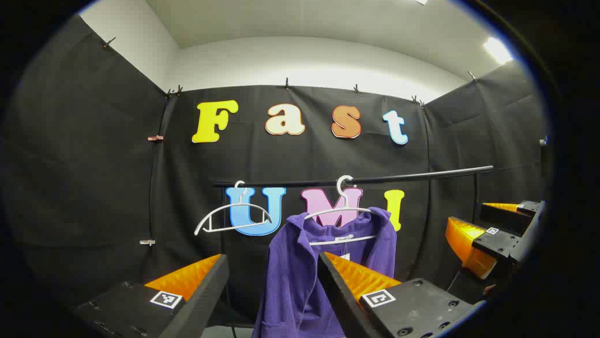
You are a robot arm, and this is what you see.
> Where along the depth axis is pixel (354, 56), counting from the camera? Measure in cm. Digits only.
137
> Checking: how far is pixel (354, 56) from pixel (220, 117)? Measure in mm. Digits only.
1357
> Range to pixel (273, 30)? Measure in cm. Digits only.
141
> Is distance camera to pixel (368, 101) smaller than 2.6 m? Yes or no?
yes
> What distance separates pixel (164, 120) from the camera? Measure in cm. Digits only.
100
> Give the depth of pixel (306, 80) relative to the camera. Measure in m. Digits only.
1.20
